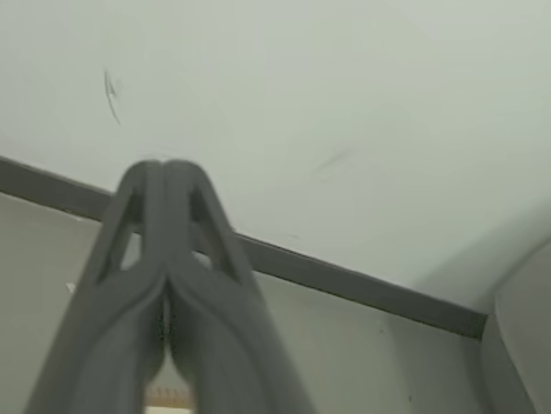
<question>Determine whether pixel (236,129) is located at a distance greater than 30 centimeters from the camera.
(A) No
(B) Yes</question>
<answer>B</answer>
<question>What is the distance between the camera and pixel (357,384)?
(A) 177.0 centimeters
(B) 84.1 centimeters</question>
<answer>B</answer>
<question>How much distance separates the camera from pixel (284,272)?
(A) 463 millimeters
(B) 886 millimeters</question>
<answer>B</answer>
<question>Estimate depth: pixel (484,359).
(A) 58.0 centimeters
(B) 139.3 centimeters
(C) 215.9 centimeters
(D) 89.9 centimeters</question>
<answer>D</answer>
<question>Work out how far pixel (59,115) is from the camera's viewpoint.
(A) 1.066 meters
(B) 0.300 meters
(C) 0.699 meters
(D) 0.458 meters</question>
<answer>C</answer>
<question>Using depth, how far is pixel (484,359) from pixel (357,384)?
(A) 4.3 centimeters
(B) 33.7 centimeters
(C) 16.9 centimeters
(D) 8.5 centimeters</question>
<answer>C</answer>
